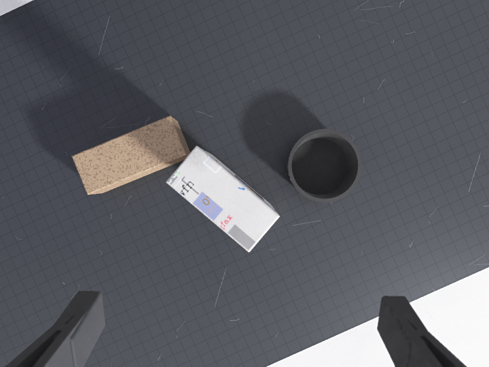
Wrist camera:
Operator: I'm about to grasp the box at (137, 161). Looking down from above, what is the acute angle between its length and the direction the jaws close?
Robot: 23 deg
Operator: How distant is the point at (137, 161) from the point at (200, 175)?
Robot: 8.3 cm
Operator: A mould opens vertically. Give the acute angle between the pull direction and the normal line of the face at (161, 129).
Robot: 0 deg
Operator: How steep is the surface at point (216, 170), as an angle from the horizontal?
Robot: 1 deg
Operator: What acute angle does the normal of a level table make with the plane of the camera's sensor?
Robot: 89 deg
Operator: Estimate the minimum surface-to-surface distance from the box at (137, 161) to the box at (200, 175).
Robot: 1.2 cm
